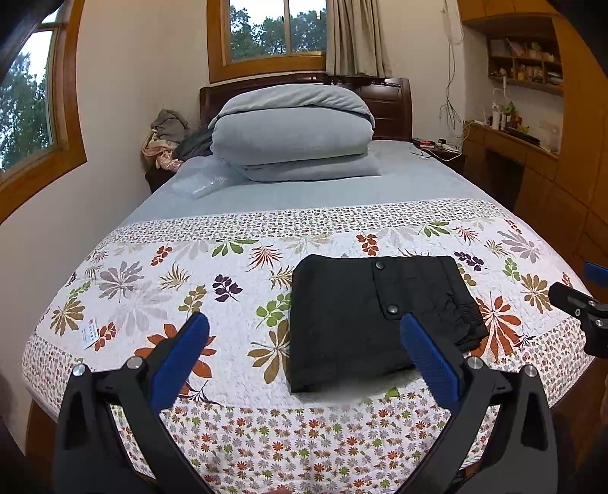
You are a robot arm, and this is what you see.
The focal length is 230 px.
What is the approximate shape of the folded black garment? The folded black garment is roughly rectangular.
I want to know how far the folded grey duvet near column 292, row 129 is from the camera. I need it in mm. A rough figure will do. 870 millimetres
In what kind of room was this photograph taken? The photograph was taken in a bedroom.
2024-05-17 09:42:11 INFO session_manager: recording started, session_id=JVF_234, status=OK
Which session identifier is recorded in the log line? JVF_234
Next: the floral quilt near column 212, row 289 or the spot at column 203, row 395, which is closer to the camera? The spot at column 203, row 395
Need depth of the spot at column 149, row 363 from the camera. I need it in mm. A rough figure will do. 66 millimetres
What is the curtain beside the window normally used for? Blocking light and providing privacy
